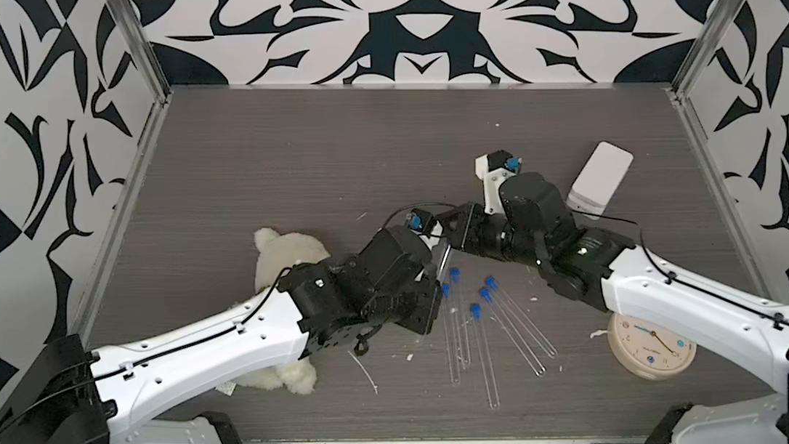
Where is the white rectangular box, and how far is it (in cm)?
(605, 168), 103.6 cm
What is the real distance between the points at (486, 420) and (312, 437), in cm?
25.4
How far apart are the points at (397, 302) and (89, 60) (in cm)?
74.2
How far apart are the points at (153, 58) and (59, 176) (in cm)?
36.0
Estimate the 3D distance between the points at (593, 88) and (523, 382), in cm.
70.9
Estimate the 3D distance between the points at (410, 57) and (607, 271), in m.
0.742
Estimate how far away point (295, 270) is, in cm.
58.7
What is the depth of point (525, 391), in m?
0.832
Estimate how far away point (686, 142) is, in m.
1.148
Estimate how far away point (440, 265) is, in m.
0.789
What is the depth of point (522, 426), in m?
0.802
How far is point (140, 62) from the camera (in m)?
1.173
